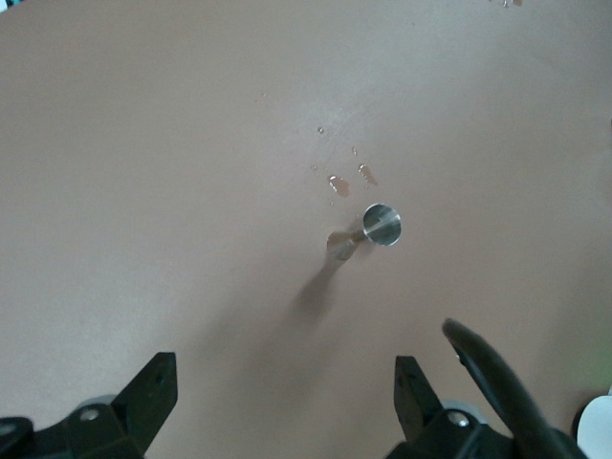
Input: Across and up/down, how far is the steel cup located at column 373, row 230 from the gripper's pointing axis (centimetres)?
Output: right: 8.4, then up: 4.2
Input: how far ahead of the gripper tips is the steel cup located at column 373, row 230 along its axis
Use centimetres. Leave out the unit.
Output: 26.7
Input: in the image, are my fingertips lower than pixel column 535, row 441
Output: no
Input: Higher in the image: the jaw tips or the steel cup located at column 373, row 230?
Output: the steel cup located at column 373, row 230
